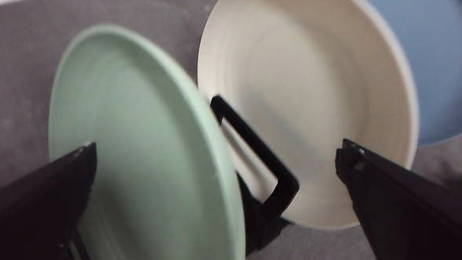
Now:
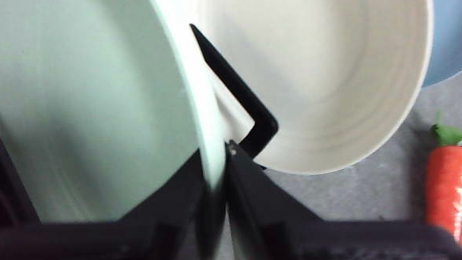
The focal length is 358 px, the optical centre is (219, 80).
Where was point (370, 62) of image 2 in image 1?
[372, 126]
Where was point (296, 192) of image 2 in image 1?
[326, 246]
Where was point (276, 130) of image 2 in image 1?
[298, 190]
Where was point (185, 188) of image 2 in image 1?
on the gripper
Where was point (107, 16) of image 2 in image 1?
[149, 104]
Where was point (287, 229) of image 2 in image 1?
on the gripper
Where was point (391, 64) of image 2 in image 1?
[388, 129]
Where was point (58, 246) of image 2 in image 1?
on the gripper
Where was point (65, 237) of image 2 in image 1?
on the gripper
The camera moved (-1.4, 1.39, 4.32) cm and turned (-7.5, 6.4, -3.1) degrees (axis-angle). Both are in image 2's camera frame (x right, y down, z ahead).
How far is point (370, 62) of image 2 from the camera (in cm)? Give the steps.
Same point in image 1: (372, 126)
Lens distortion: small
Without the rotation = (372, 126) rotated by (7.5, -6.4, 3.1) degrees = (324, 85)
Parallax in x = 324 - 370 = -46 px
Pixels from centre = 324 - 219 = 105 px
Depth = (focal length · move right - pixels from centre · move ahead) / parallax = (358 · (-1.4) - 105 · 4.32) / (-46) = (-501.2 - 453.6) / (-46) = -954.8 / (-46) = 20.8 cm
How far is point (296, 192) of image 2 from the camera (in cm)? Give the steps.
Same point in image 1: (326, 246)
Lens distortion: small
Without the rotation = (326, 246) rotated by (7.5, -6.4, 3.1) degrees = (272, 193)
Parallax in x = 272 - 296 = -24 px
Pixels from centre = 272 - 219 = 53 px
Depth = (focal length · move right - pixels from centre · move ahead) / parallax = (358 · (-1.4) - 53 · 4.32) / (-24) = (-501.2 - 228.96) / (-24) = -730.16 / (-24) = 30.4 cm
